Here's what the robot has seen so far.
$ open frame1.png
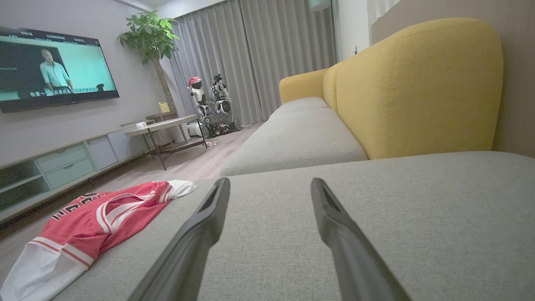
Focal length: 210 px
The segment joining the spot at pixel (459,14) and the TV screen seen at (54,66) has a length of three hundred eleven centimetres.
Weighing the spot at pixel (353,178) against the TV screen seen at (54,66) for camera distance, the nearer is the spot at pixel (353,178).
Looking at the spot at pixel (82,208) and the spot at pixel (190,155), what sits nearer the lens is the spot at pixel (82,208).
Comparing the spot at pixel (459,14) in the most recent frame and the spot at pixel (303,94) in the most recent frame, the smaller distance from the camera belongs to the spot at pixel (459,14) in the most recent frame.
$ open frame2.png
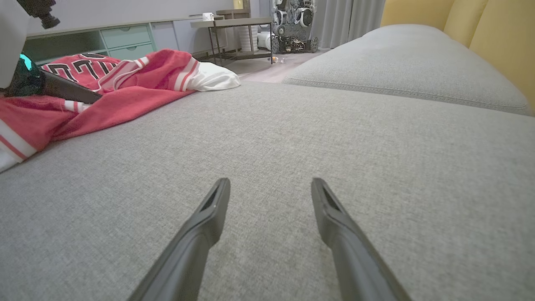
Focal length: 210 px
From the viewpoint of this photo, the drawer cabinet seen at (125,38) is one hundred seventy centimetres away.
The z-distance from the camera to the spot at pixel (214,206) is nine centimetres.
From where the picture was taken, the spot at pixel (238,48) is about three hundred twenty centimetres away.
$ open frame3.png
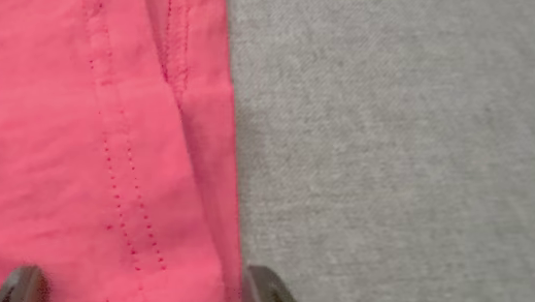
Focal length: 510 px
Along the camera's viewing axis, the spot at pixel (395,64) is fifteen centimetres out.
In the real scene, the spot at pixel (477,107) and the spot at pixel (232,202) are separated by seven centimetres, point to point.
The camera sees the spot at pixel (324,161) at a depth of thirteen centimetres.
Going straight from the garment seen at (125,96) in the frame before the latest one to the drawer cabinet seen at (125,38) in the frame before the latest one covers two hundred six centimetres.
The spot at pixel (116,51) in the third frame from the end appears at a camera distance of two hundred seventy-five centimetres.
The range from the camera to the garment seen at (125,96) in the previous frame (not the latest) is twenty-three centimetres.
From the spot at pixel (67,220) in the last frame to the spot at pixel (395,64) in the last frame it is ten centimetres.
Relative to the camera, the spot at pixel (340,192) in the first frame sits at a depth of thirty-seven centimetres.
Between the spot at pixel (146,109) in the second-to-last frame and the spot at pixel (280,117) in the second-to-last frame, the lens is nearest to the spot at pixel (280,117) in the second-to-last frame.
